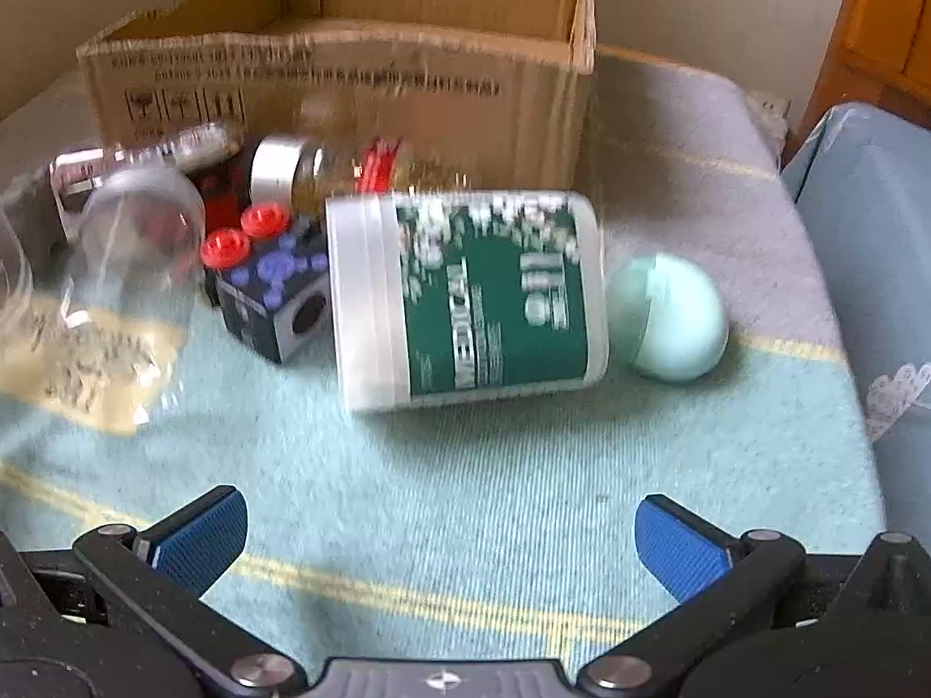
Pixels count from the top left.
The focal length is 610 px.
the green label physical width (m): 0.05
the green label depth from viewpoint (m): 0.17
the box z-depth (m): 0.22
